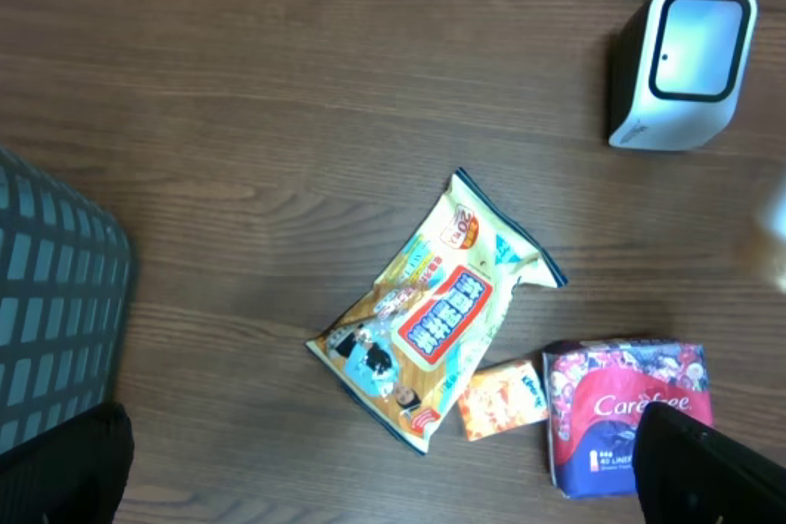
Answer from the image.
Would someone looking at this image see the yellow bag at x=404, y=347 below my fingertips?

no

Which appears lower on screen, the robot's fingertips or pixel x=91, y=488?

pixel x=91, y=488

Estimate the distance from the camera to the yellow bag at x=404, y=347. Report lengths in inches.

~16.1 inches

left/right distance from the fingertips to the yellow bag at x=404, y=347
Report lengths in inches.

1.0 inches to the right

